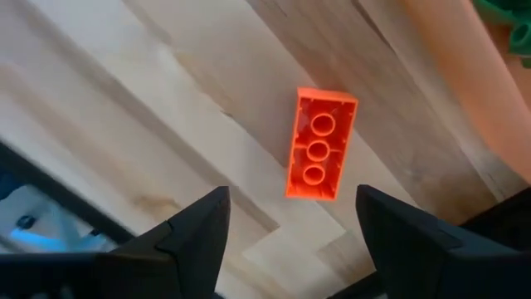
[request] How far should I advance the hand so its fingertips are level with the red block @ (322, 145) (m)?
[reply] The forward offset of the red block @ (322, 145) from the gripper's fingertips along the tool axis is 0.053 metres.
[request] Do I correct left or right to get aligned with the red block @ (322, 145)?
[reply] From the hand's current position, the red block @ (322, 145) is to the right.
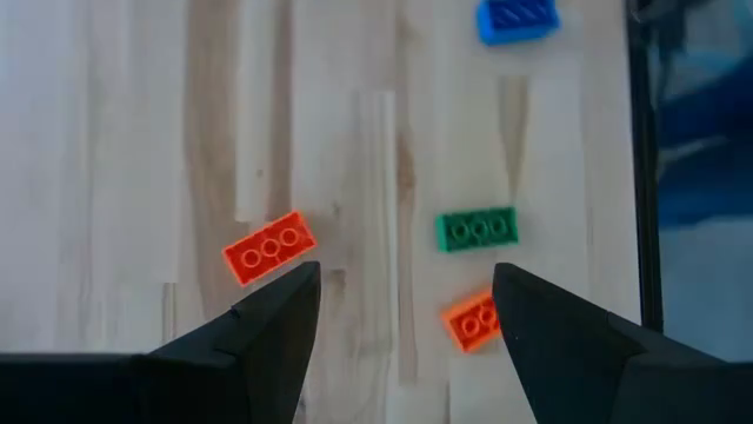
[request] How far should I advance the hand so its fingertips are level with the red block (m)?
[reply] The forward offset of the red block from the gripper's fingertips along the tool axis is 0.173 metres.
[request] Do I correct left or right to get aligned with the red block?
[reply] From the hand's current position, the red block is to the left.
